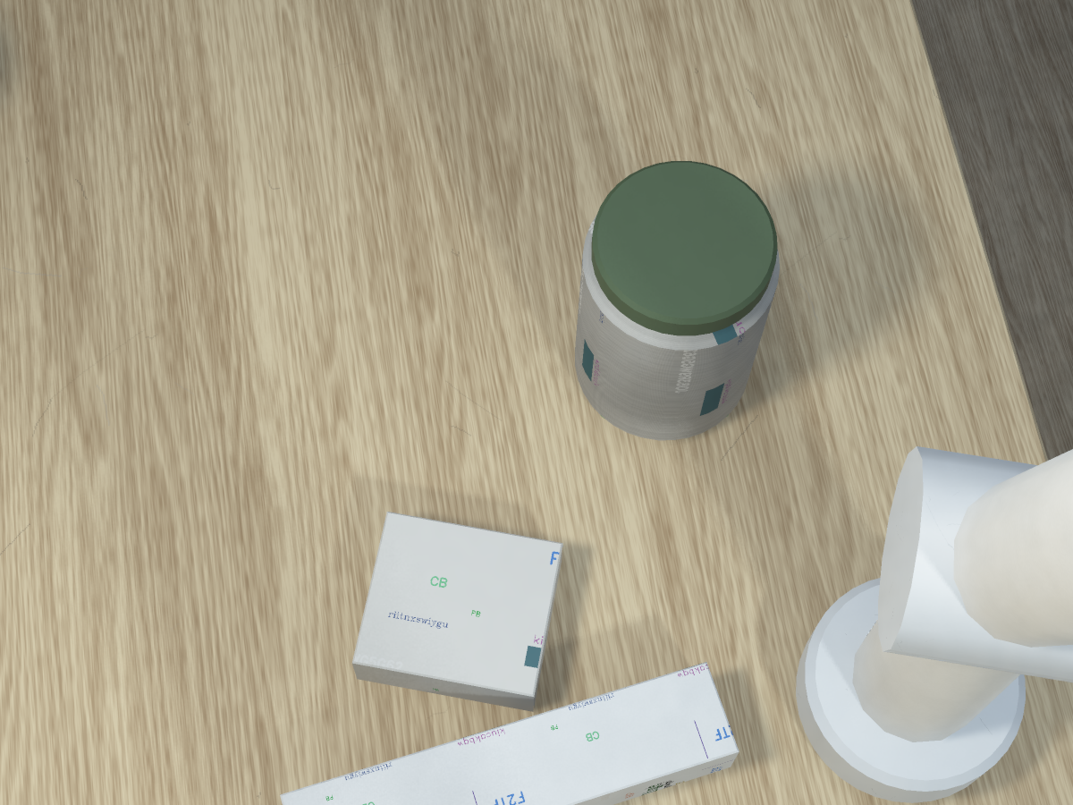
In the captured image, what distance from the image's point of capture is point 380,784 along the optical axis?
75.7 cm

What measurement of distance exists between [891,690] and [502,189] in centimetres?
33.3

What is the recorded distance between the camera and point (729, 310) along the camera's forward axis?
741mm

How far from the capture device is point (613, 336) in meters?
0.770

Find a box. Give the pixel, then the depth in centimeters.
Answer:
(458, 611), 79.2 centimeters

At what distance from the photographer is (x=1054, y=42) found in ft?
6.705

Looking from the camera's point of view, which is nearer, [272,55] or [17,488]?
[17,488]

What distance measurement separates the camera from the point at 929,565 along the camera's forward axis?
23.48 inches

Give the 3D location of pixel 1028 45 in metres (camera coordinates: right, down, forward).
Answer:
(0.564, -0.409, 2.042)

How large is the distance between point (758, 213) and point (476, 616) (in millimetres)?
216

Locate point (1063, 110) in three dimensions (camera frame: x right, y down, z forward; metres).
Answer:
(0.594, -0.329, 2.008)

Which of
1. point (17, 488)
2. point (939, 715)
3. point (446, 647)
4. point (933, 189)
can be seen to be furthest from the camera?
point (933, 189)

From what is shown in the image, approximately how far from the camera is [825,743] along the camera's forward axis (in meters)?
0.775

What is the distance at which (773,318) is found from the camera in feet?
2.897

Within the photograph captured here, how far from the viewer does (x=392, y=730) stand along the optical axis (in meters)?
0.801

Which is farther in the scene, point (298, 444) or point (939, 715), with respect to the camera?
point (298, 444)

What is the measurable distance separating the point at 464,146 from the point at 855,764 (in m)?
0.369

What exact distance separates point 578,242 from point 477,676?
237 millimetres
